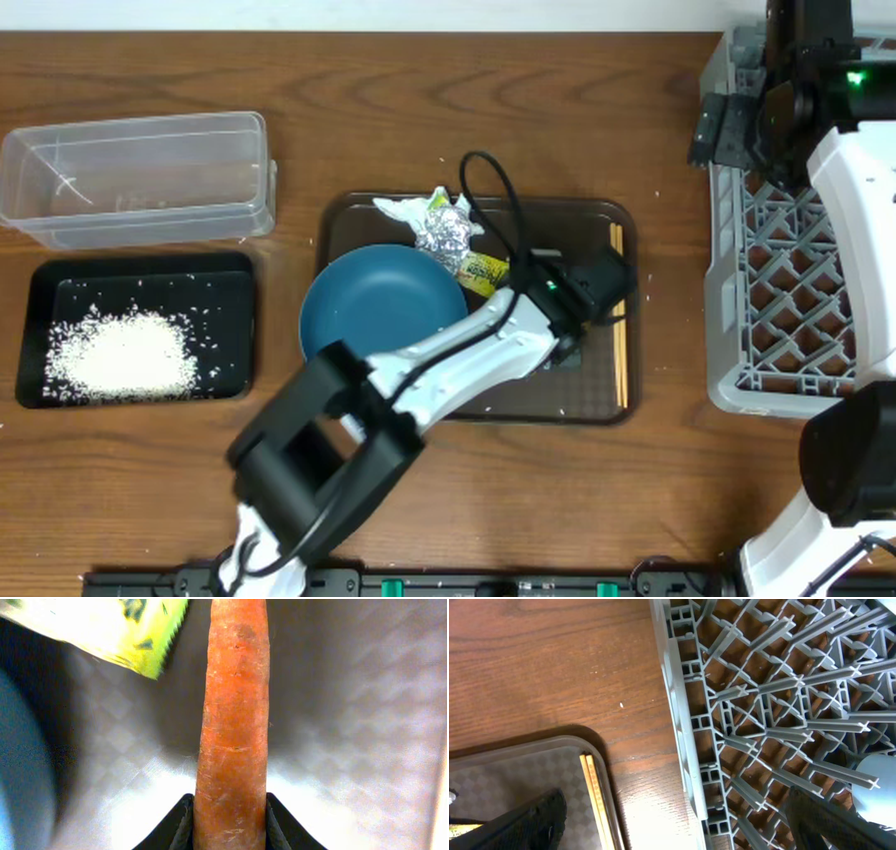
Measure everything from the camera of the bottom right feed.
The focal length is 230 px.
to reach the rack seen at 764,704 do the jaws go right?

Yes

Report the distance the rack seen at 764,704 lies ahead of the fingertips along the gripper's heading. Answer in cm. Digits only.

20

